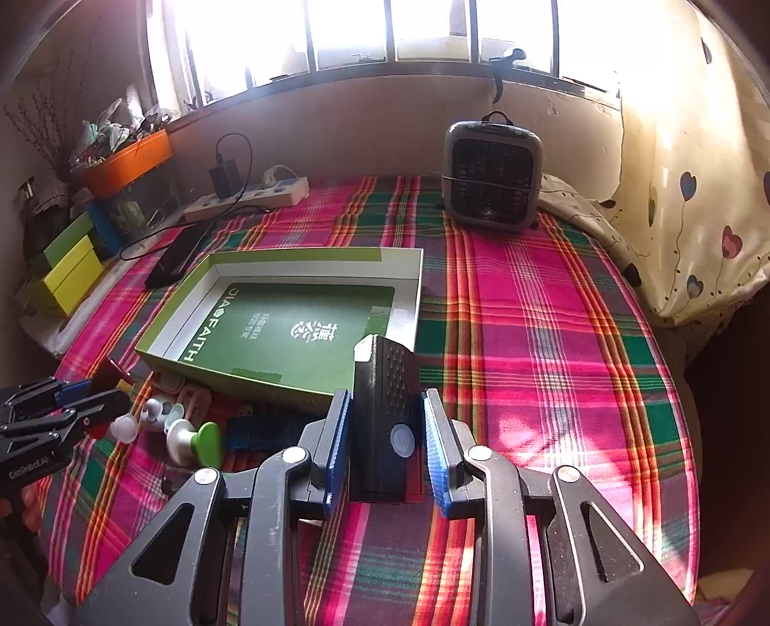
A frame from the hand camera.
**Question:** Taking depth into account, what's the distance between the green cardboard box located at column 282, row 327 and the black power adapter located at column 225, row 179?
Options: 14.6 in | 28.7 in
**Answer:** 14.6 in

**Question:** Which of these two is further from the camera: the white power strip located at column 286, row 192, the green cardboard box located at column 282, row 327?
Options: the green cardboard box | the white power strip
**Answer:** the white power strip

